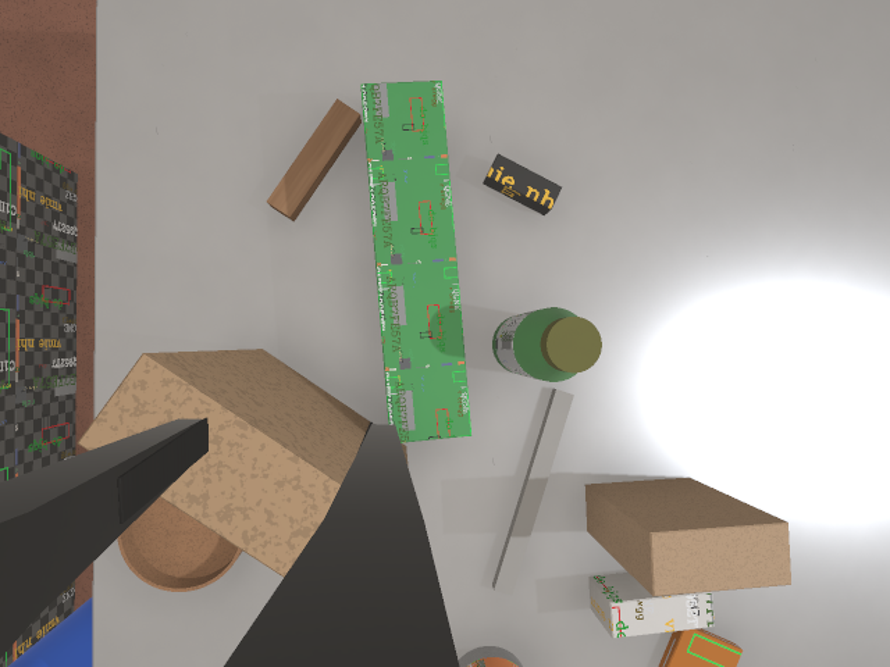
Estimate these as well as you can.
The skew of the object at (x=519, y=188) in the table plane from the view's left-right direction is 26°.
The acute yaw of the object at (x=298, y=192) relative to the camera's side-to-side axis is 57°.
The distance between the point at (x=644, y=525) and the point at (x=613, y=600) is 8.9 centimeters.
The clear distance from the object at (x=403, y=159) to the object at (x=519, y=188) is 3.2 centimeters.
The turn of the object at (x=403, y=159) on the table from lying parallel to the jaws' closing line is 83°.
